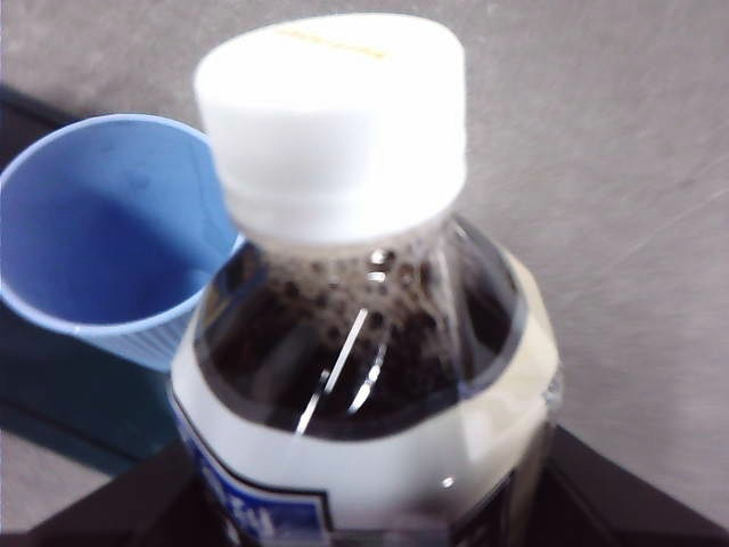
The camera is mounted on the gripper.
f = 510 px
In this picture, how far from the camera is the white cap at pixel (336, 114)? 6.6 cm
In this picture, how far from the camera is pixel (224, 423)? 6.8 cm
In this picture, how far from the camera is pixel (158, 226)? 23.0 cm
In this picture, how far from the camera is pixel (168, 215)? 22.4 cm
In this picture, how far from the camera is pixel (545, 68)? 37.7 cm
In this picture, how far from the camera is pixel (199, 155)? 18.5 cm
